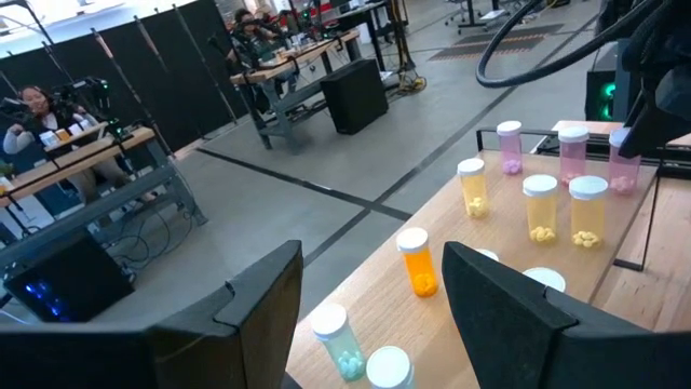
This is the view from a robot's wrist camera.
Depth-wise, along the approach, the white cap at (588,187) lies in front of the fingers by 16.5 centimeters.
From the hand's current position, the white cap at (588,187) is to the right.
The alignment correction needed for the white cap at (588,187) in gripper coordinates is 18.1 centimeters right and 3.1 centimeters down.
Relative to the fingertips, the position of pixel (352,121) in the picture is higher.
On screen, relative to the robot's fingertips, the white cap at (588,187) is higher.
